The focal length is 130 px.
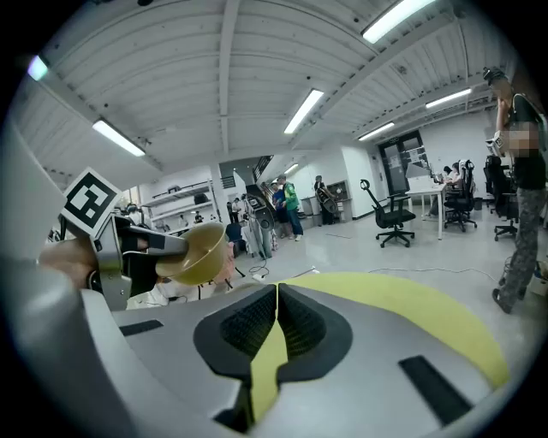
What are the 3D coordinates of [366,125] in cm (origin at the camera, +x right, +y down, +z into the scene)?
(285.8, -312.2, 314.0)

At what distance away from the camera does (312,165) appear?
4.932 meters

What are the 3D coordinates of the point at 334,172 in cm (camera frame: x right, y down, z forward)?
(197.7, -171.9, 416.5)

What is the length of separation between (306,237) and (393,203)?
86.87 inches

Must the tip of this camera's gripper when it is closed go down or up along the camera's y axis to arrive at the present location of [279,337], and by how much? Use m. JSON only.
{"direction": "down", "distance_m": 0.188}

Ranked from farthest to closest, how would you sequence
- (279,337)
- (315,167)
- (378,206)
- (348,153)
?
(315,167), (348,153), (378,206), (279,337)

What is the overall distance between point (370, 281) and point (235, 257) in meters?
3.326

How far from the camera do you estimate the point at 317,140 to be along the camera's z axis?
4.070 metres

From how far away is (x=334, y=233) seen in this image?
316.4cm

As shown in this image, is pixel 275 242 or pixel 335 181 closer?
pixel 275 242

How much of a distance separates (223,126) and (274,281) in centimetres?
298.2

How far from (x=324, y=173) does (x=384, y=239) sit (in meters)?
3.328

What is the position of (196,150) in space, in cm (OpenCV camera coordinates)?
(-218.8, -192.6, 290.1)

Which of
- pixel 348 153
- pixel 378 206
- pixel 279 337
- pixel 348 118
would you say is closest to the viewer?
pixel 279 337

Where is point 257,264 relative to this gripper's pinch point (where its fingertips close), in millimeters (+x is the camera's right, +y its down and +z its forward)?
(-397, 804, 2365)

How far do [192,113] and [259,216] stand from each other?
90.14 inches

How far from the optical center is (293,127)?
2347 mm

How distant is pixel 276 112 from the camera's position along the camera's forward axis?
7.572ft

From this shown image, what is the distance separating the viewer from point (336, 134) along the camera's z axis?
364.5cm

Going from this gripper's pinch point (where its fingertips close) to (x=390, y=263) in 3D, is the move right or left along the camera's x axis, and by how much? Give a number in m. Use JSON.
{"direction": "right", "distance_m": 1.457}

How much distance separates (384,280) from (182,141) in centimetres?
381.8

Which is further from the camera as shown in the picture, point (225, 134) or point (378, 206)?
point (225, 134)

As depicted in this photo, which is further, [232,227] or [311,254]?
[232,227]

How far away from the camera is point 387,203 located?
439.4cm

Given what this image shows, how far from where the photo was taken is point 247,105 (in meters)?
1.933

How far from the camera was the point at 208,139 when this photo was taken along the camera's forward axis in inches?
103.16

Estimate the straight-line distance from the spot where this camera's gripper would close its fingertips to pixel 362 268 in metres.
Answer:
1.847
